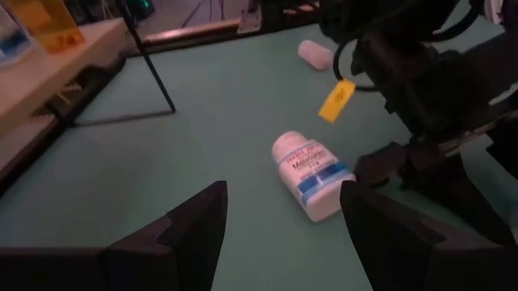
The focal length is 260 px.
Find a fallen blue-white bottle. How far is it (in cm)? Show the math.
Pixel: (312, 175)
Edges: (288, 188), (334, 155)
Size in pixels = √((334 - 288)² + (188 - 155)²) = 57 px
Real size ≈ 5.1 cm
Distance from the camera = focal length · real size / size in pixels = 260 · 5.1 / 57 = 23.3 cm
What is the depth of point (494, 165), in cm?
24.0
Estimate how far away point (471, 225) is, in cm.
20.3
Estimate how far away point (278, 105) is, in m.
0.374
